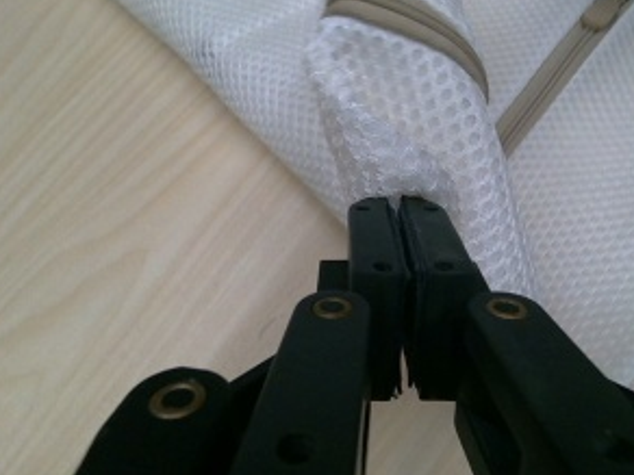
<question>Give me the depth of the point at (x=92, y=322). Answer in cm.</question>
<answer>~18.6 cm.</answer>
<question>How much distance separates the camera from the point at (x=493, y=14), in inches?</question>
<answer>~7.8 in.</answer>
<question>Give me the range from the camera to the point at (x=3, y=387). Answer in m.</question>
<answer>~0.185 m.</answer>
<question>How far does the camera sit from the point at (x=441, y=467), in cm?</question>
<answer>~14.8 cm.</answer>
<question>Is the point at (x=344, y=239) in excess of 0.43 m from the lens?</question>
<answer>No.</answer>
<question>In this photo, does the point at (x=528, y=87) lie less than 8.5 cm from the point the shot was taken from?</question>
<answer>No.</answer>
